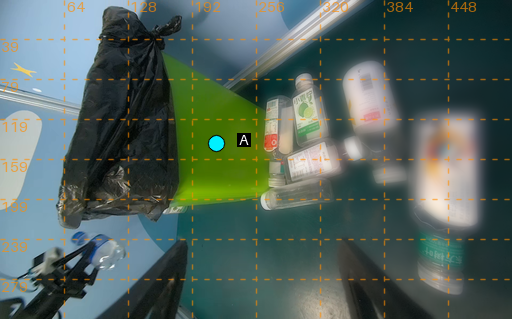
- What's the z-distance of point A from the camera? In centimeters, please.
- 34.9 cm
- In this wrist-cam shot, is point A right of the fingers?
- Nope
